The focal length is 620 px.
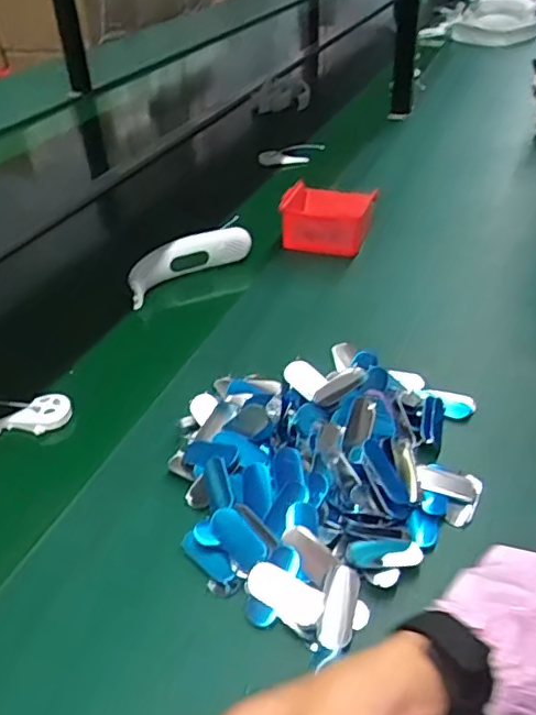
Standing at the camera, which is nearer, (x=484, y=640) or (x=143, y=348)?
(x=484, y=640)

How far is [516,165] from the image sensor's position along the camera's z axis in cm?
104.9

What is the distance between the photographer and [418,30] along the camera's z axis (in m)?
2.040

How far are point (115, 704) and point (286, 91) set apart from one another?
133.0 cm

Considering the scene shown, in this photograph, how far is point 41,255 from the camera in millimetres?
1689

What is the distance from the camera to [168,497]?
0.536m

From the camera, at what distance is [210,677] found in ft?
1.387

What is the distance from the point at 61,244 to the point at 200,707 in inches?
57.42

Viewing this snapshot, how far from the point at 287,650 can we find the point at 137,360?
491 millimetres

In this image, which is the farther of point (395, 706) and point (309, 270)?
point (309, 270)

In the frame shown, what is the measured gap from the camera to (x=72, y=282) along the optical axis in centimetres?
176.9

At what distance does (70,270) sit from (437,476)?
4.749 feet

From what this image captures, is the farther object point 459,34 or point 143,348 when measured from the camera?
point 459,34

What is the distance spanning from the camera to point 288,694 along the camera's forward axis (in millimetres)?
303

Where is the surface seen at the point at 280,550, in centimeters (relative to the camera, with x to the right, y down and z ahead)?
(0.9, 14.4, 45.7)

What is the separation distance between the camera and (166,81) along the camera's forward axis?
99.86 inches

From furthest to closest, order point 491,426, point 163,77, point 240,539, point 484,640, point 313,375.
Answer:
point 163,77, point 491,426, point 313,375, point 240,539, point 484,640

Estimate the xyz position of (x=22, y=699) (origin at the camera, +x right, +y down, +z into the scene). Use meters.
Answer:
(-0.159, 0.221, 0.395)

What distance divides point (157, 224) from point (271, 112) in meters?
0.402

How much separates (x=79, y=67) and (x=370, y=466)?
1350mm

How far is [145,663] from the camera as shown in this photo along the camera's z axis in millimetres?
425

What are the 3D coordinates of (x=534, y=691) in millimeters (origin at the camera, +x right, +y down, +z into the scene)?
(144, 180, 331)

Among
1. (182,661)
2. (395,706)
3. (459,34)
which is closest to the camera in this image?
(395,706)
